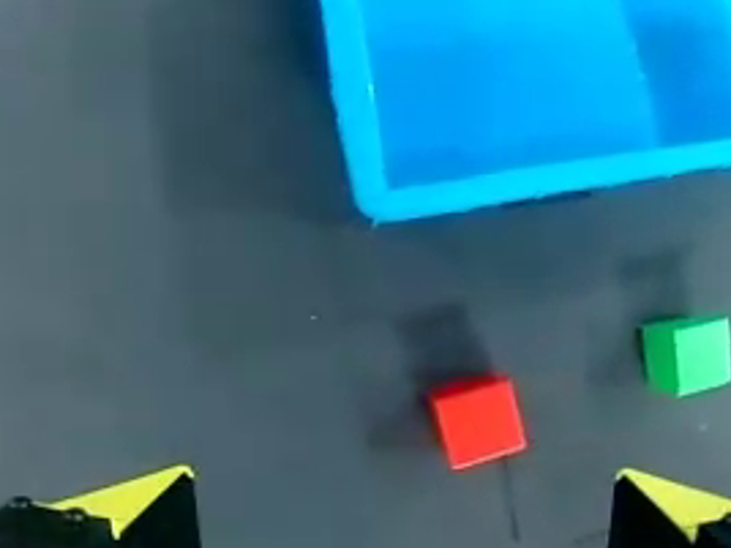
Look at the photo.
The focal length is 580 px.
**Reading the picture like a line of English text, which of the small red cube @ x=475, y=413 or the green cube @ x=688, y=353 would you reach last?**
The green cube

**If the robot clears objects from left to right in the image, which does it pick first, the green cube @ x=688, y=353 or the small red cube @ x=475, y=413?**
The small red cube

